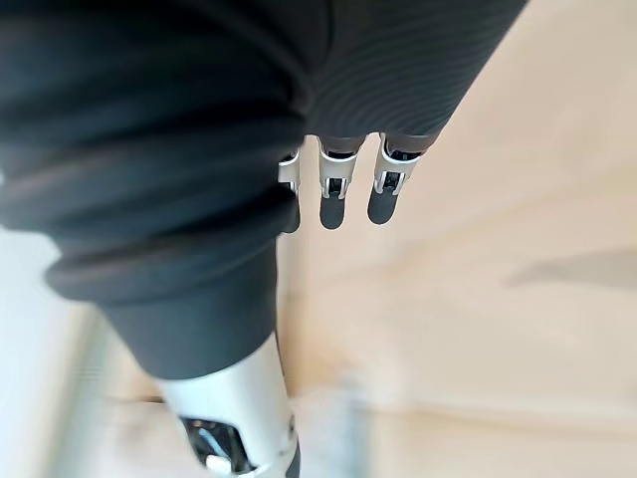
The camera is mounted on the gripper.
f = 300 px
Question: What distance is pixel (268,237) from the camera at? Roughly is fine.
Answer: 7 centimetres

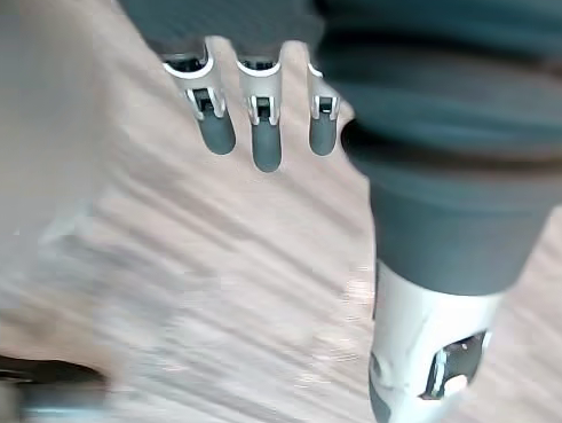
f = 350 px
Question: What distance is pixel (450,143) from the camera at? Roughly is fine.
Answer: 6 centimetres

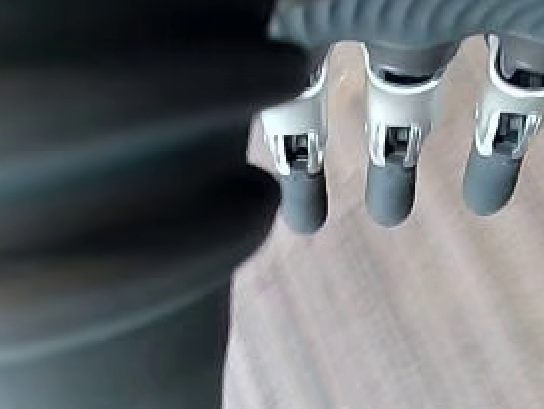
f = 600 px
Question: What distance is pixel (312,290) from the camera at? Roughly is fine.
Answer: 70 centimetres

